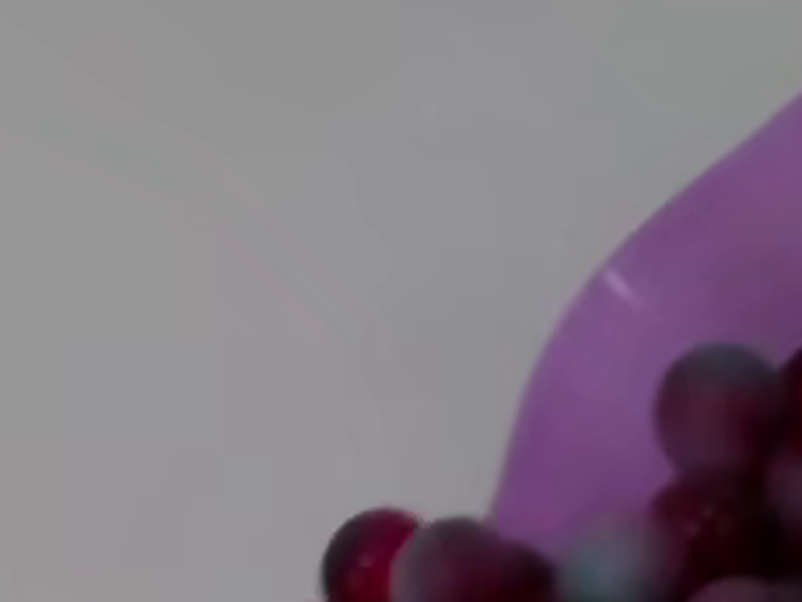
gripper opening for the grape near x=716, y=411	0.019 m
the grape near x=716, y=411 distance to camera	0.292 m
